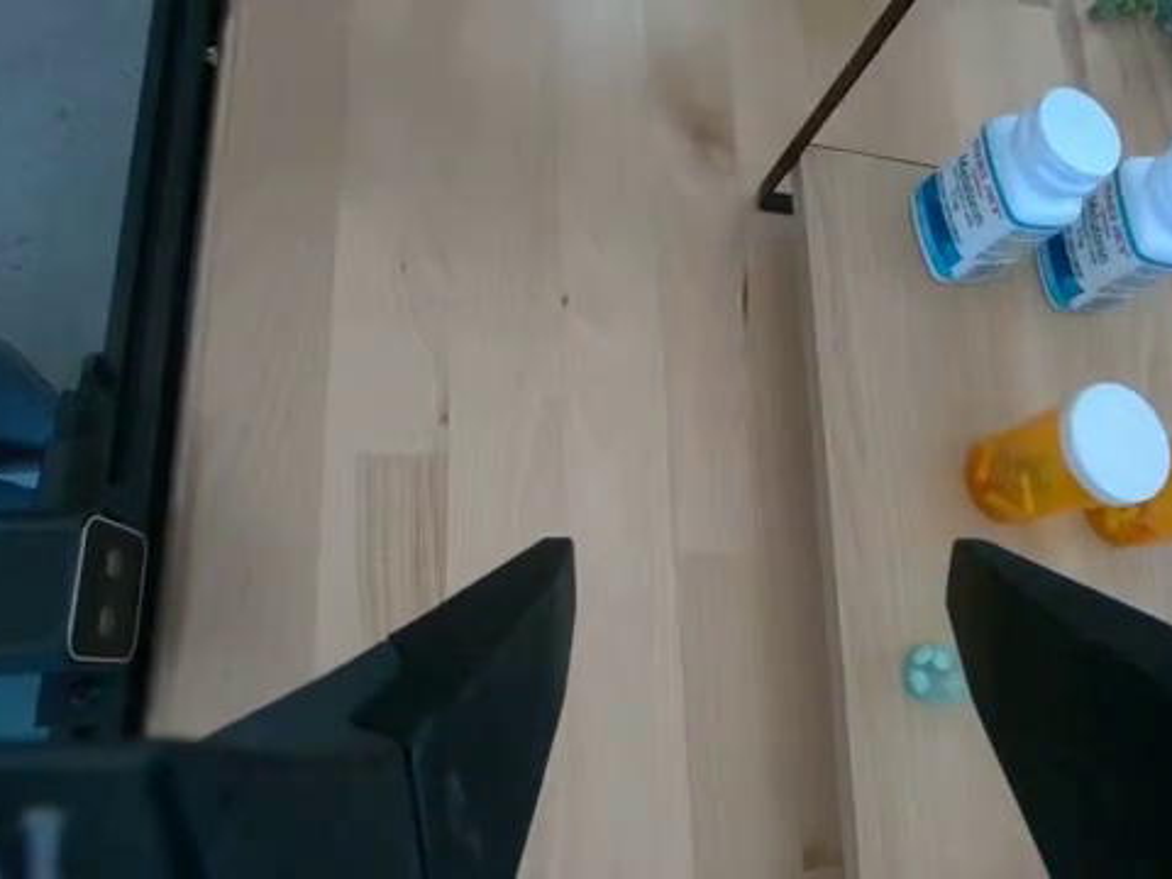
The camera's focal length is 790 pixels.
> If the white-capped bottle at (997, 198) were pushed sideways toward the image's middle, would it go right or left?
left
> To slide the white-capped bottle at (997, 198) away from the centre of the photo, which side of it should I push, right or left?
left
